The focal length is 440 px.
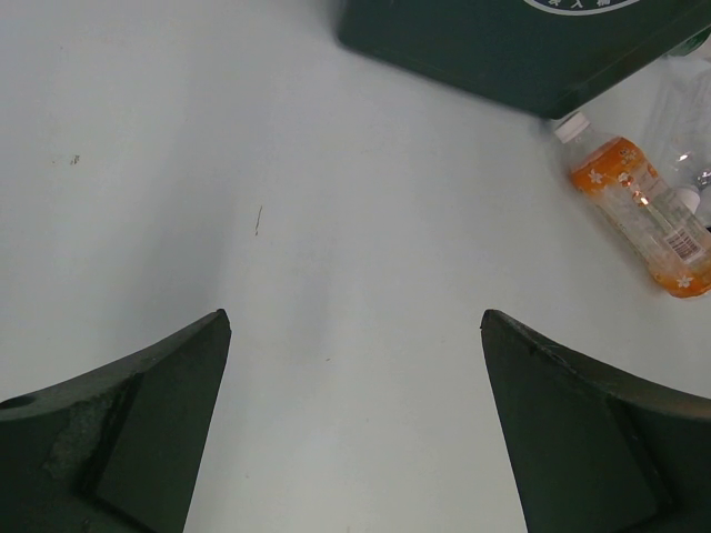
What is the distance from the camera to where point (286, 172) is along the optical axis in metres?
0.366

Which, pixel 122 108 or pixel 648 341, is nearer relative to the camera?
pixel 122 108

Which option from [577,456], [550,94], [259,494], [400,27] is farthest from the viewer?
[550,94]

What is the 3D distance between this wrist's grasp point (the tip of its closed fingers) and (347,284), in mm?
211

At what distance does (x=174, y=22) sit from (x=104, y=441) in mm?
392

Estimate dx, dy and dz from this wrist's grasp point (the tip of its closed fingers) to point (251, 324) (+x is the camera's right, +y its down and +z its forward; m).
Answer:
(-0.080, 0.024, 0.180)

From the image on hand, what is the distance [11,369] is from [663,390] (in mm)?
348

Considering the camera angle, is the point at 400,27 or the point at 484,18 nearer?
the point at 484,18

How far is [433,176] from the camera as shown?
410mm

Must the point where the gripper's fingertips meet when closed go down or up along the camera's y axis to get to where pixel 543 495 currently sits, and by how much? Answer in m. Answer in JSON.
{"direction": "down", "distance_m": 0.035}

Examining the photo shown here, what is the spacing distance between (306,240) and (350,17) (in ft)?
0.652

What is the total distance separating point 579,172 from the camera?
436mm

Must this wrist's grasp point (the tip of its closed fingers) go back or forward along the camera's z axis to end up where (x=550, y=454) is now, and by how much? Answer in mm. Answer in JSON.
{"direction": "back", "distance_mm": 53}

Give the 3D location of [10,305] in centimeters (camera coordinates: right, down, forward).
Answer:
(-23.2, 2.4, 28.6)

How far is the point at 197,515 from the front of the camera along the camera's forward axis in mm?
291

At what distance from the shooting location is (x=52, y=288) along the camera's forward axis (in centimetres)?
29.6

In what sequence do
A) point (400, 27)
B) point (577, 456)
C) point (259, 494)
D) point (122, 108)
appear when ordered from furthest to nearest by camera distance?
point (400, 27), point (122, 108), point (259, 494), point (577, 456)

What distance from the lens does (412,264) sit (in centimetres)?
38.3

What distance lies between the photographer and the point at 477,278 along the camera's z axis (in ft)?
1.310

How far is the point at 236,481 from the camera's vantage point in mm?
303

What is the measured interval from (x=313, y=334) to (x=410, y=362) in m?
0.085

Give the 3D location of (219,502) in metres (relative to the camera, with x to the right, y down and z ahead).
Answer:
(-0.097, 0.160, 0.297)

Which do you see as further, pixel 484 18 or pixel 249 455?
pixel 484 18

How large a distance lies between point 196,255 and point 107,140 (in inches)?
4.40

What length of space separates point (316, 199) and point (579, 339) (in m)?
0.286

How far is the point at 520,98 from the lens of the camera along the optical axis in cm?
43.9

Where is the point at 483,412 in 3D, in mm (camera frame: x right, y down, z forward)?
(107, 123, 372)
